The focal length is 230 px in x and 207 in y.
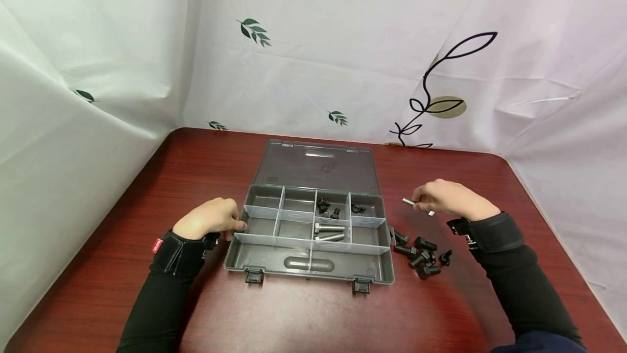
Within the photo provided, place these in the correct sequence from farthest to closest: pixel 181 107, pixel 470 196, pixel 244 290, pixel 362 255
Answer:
pixel 181 107 > pixel 362 255 > pixel 244 290 > pixel 470 196

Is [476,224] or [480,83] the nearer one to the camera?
[476,224]

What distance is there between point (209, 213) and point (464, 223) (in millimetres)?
405

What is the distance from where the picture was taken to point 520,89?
0.490 m

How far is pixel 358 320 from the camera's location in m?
0.389

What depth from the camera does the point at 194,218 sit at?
1.149ft

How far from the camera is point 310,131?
0.656m

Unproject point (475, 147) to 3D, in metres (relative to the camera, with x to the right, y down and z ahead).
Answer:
(0.451, -0.092, 0.632)

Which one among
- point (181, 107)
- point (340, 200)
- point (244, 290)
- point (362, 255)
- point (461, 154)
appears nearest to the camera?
point (244, 290)

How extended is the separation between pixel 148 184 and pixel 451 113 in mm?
748

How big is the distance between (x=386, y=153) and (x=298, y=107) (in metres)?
0.297

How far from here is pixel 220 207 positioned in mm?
378

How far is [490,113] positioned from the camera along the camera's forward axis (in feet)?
1.798

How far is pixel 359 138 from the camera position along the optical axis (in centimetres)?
66.7

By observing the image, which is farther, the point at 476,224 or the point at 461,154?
the point at 461,154

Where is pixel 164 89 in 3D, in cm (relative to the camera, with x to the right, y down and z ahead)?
(-30.1, -19.8, 46.1)

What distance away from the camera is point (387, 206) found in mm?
566

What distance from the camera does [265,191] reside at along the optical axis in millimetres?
516

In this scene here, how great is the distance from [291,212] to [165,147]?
1.387 feet

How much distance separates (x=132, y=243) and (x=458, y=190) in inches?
24.06

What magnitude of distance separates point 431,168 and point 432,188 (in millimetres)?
288

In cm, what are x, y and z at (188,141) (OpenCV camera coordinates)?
(-35.6, -11.2, 64.6)

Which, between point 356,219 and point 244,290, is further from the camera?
point 356,219
